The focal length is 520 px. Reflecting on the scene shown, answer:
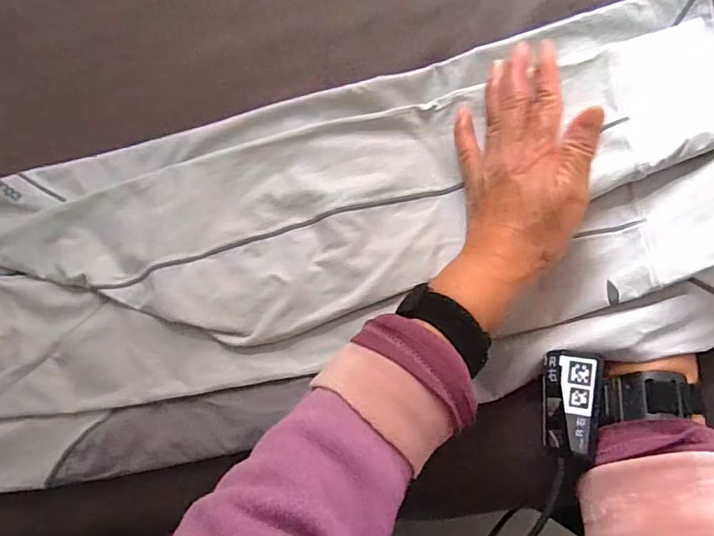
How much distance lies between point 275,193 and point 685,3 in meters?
0.320

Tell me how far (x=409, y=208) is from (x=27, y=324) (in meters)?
0.348

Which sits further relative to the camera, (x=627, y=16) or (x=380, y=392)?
(x=627, y=16)

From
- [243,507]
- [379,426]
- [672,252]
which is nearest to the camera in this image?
[243,507]

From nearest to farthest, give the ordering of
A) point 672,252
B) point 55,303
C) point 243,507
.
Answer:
point 243,507 → point 672,252 → point 55,303

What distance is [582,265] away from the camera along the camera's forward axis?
36.3 cm

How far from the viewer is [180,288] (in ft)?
1.417

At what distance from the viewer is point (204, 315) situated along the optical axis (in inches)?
16.81

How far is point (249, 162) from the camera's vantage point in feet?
1.466

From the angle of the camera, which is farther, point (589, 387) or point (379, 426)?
point (589, 387)

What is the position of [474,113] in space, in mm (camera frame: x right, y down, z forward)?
(89, -113, 409)

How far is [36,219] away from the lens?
1.574ft

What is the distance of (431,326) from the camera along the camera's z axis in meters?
0.307

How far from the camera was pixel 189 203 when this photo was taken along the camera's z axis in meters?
0.446

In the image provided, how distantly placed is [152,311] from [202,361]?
0.058m

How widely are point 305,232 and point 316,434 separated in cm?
19.9

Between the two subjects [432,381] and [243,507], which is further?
[432,381]

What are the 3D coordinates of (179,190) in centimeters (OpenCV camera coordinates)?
(-14.4, -6.0, 45.0)

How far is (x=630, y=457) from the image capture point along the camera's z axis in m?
0.308

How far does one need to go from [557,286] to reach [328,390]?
0.187 meters

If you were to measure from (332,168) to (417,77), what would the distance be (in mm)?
96

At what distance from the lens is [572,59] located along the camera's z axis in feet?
1.283

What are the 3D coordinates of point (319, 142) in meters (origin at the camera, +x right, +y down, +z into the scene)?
(-0.029, -0.097, 0.441)
